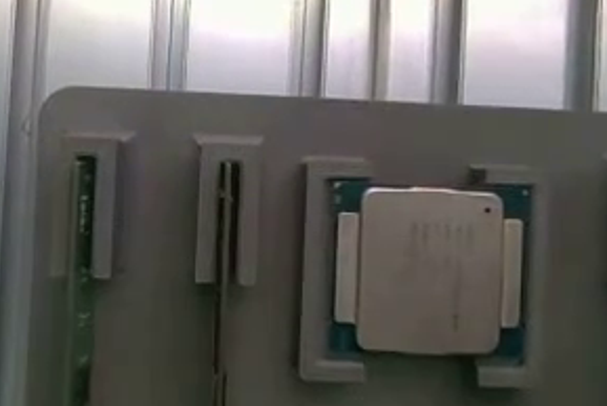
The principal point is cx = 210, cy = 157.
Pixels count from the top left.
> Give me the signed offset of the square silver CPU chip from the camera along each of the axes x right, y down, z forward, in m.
(0.057, 0.032, 0.215)
